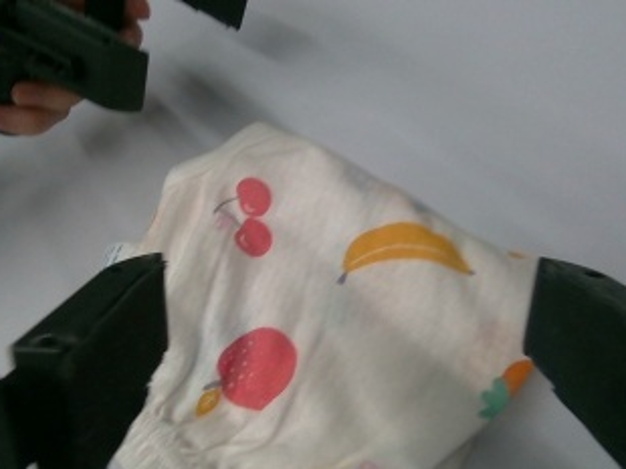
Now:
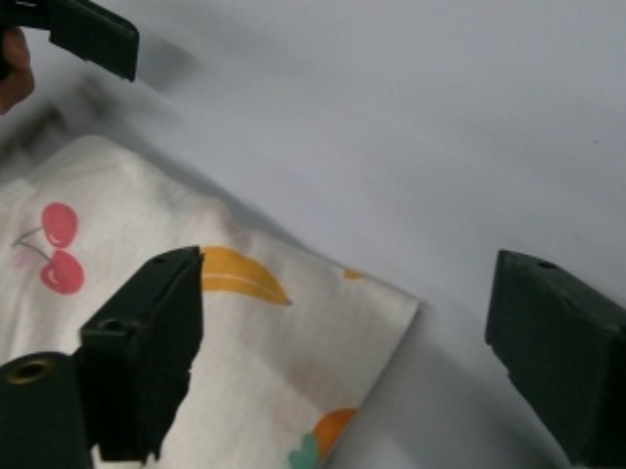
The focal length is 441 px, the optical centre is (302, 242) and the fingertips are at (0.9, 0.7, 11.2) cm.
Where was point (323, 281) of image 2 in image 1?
[499, 258]
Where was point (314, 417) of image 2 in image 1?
[502, 364]
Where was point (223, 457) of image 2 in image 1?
[417, 395]
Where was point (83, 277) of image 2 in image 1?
[271, 243]
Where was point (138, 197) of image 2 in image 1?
[328, 177]
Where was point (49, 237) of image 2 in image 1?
[243, 206]
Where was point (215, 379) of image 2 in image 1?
[408, 330]
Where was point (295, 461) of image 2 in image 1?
[489, 398]
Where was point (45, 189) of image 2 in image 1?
[233, 165]
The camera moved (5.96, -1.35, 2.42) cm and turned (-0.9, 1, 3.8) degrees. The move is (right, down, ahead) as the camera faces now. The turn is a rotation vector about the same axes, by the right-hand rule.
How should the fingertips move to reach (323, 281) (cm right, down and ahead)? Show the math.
Match in image 1: (499, 258)
Lens distortion: small
Corrected for the turn = (499, 258) rotated by (0.9, -1, -3.8) degrees = (490, 238)
Disparity in x = 490 - 323 = 167 px
Pixels from centre = 490 - 302 = 188 px
Depth = (focal length · move right - pixels from centre · move ahead) / disparity = (441 · 5.96 - 188 · 2.42) / 167 = (2628.36 - 454.96) / 167 = 2173.4 / 167 = 13.0 cm
Right of the camera = (x - centre x) · depth / focal length = (323 - 302) · 13.0 / 441 = 0.6 cm
Down from the camera = (y - centre y) · depth / focal length = (281 - 242) · 13.0 / 441 = 1.1 cm
From the fingertips = (right, down, depth) - fingertips = (0.6, 1.1, 13.0) - (0.9, 0.7, 11.2) = (-0.3, 0.4, 1.8) cm
Between the fingers? no
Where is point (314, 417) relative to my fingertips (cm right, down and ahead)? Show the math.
Match in image 1: (502, 364)
Lens distortion: small
Corrected for the turn = (502, 364) rotated by (0.9, -1, -3.8) degrees = (499, 343)
Disparity in x = 499 - 314 = 185 px
Pixels from centre = 499 - 302 = 197 px
Depth = (focal length · move right - pixels from centre · move ahead) / disparity = (441 · 5.96 - 197 · 2.42) / 185 = (2628.36 - 476.74) / 185 = 2151.62 / 185 = 11.6 cm
Right of the camera = (x - centre x) · depth / focal length = (314 - 302) · 11.6 / 441 = 0.3 cm
Down from the camera = (y - centre y) · depth / focal length = (417 - 242) · 11.6 / 441 = 4.6 cm
From the fingertips = (right, down, depth) - fingertips = (0.3, 4.6, 11.6) - (0.9, 0.7, 11.2) = (-0.6, 3.9, 0.4) cm
Between the fingers? no
